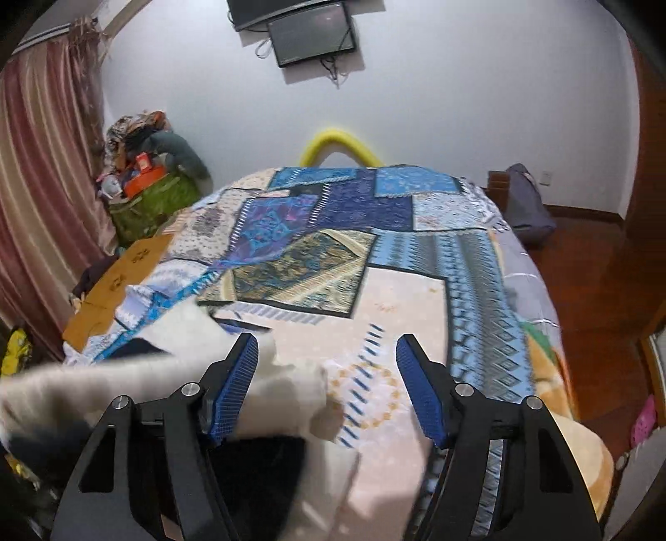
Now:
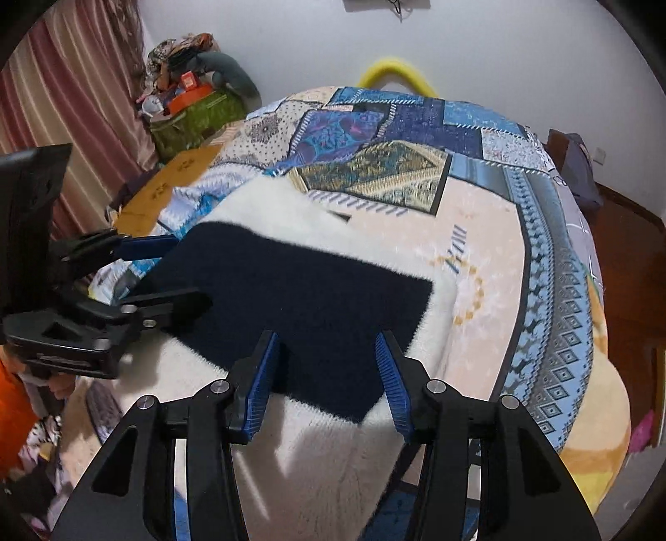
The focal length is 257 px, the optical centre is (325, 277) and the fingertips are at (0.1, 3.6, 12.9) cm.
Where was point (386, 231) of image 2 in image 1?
[299, 344]
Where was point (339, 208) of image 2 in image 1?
[260, 320]
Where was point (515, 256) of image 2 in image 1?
[436, 345]
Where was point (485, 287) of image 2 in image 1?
[401, 387]
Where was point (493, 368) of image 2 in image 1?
[418, 459]
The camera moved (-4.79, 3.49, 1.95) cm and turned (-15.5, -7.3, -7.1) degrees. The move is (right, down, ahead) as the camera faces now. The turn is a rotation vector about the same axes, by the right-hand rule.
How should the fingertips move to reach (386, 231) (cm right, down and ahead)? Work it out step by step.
Match in image 1: (299, 344)
Lens distortion: small
Without the rotation = (299, 344) rotated by (15.5, 7.3, 7.1) degrees = (329, 271)
Parallax in x = 329 - 386 = -57 px
Pixels from centre = 329 - 325 = 4 px
Depth = (focal length * move right - pixels from centre * move ahead) / parallax = (257 * (-4.79) - 4 * 1.95) / (-57) = (-1231.03 - 7.8) / (-57) = -1238.83 / (-57) = 21.7 cm
Right of the camera ~ 5.3 cm
Down from the camera ~ -4.0 cm
Offset = (right, down, depth) - fingertips = (5.3, -4.0, 21.7) - (0.1, 3.6, 12.9) = (5.2, -7.6, 8.8) cm
Would the fingertips close on that exact spot? no
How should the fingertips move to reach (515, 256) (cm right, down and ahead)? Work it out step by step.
Match in image 1: (436, 345)
Lens distortion: too large to triangulate
Depth by eye ~ 17.3 cm
Right of the camera ~ 16.0 cm
Down from the camera ~ -1.7 cm
Offset = (right, down, depth) - fingertips = (16.0, -1.7, 17.3) - (0.1, 3.6, 12.9) = (15.9, -5.3, 4.4) cm
Would the fingertips close on that exact spot? no
